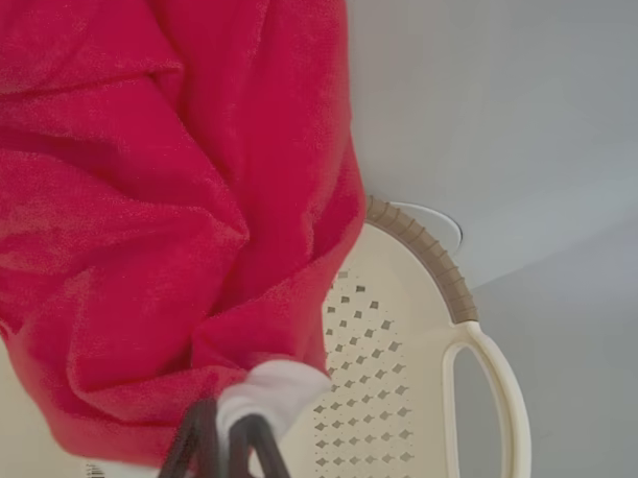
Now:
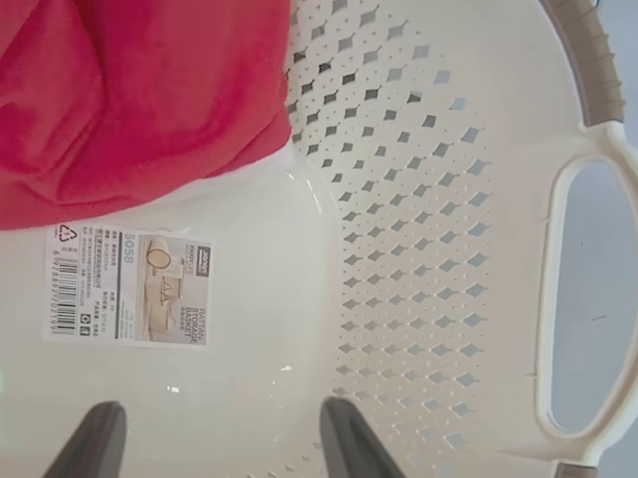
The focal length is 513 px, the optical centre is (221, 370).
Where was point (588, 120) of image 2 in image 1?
[454, 320]
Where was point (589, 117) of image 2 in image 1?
[455, 318]
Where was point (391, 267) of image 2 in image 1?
[344, 417]
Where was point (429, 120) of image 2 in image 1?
[357, 313]
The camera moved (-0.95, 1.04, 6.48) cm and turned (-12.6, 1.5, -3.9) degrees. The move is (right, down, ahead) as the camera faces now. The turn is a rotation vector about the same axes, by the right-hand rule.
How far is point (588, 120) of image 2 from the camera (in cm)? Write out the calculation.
Match in image 1: (454, 320)
Lens distortion: too large to triangulate
Depth by eye ≈ 14.2 cm
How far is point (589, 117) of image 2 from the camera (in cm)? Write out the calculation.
Match in image 1: (455, 318)
Lens distortion: too large to triangulate
Depth by eye ≈ 14.1 cm
